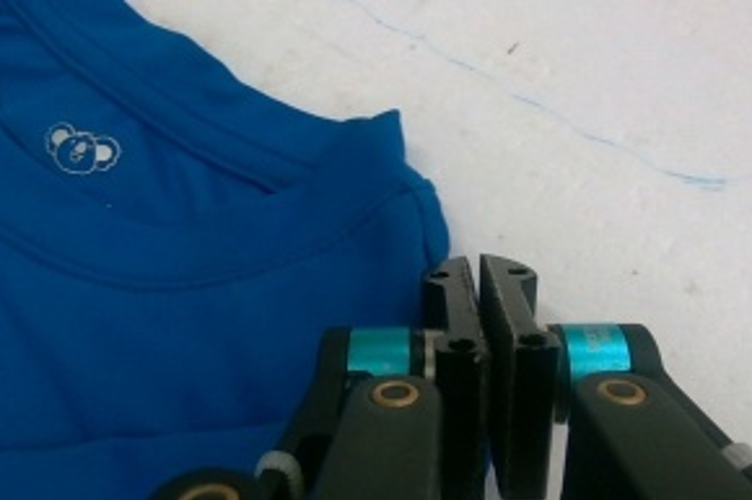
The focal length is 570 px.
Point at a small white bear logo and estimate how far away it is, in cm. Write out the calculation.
Pixel: (81, 148)
Edges: (47, 142), (115, 162)
Size in the image = sqrt((115 - 47)**2 + (162 - 142)**2) = 71 px
Physical size ~ 1.7 cm
Distance from the camera = focal length * physical size / size in the image = 570 * 1.7 / 71 = 13.6 cm
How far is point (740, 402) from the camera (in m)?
0.111
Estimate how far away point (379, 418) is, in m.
0.065
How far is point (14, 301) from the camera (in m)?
0.112
